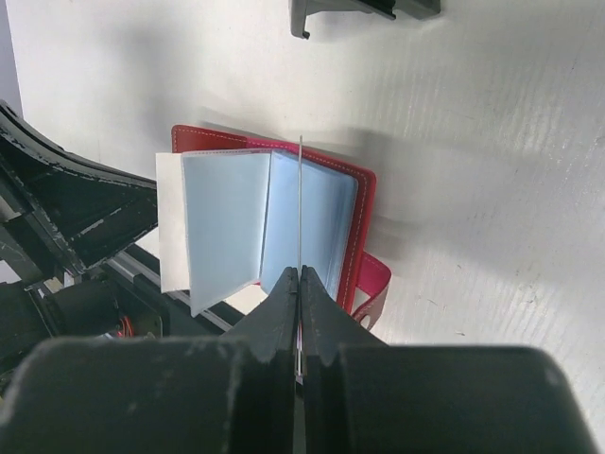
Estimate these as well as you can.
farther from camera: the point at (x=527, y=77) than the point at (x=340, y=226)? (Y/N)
N
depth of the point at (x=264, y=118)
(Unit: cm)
Around 24cm.
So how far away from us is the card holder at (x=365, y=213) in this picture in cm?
I'd estimate 19cm.
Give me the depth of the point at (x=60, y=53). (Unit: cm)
The camera is 38cm from the point at (x=60, y=53).
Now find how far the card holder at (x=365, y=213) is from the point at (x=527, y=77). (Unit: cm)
That's roughly 9cm.
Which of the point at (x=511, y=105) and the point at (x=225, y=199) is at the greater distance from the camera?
The more distant is the point at (x=225, y=199).
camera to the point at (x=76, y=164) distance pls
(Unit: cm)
The depth is 22cm.
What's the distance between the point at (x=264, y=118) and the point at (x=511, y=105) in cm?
About 14cm, straight-line.
